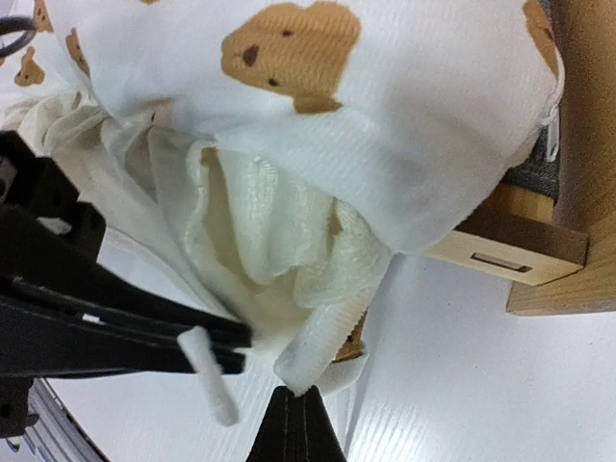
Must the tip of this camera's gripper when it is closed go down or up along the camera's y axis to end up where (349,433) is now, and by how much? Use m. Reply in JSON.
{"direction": "down", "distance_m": 0.067}

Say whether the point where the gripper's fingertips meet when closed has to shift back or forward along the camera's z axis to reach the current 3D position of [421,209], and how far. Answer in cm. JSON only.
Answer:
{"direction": "back", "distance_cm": 2.3}

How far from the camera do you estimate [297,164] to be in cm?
7.4

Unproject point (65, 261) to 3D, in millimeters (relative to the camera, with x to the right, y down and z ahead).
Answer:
(-60, 8, 70)

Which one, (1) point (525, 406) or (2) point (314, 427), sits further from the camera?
(1) point (525, 406)

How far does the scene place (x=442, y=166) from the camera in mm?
67

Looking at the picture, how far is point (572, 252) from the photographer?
0.070m

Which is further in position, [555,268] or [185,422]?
[185,422]

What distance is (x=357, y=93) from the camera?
6.4 cm

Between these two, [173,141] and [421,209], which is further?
[173,141]

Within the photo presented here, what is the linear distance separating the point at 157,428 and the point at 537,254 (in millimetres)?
277

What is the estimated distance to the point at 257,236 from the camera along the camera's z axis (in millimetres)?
88

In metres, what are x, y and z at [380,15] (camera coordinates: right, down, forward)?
(0.017, -0.047, 0.061)

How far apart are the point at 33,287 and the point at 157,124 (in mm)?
77

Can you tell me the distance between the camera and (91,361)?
2.60 inches

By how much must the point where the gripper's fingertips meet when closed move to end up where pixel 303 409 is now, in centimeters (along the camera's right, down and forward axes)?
(0.1, -0.6, -1.5)

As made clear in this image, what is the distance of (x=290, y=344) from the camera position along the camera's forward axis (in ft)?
0.281

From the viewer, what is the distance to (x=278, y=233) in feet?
0.274

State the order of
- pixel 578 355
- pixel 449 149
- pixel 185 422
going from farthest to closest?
pixel 185 422
pixel 578 355
pixel 449 149

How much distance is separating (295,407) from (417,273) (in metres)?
0.124

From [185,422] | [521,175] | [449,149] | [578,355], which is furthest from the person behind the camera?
[185,422]

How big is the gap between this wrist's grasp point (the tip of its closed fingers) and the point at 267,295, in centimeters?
3.4

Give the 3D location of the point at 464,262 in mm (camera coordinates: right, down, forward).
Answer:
(65, 12, 120)

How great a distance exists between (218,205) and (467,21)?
0.081m

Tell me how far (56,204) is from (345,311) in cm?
11.3

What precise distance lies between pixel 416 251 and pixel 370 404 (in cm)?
13.1

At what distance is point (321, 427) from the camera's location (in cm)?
6.9
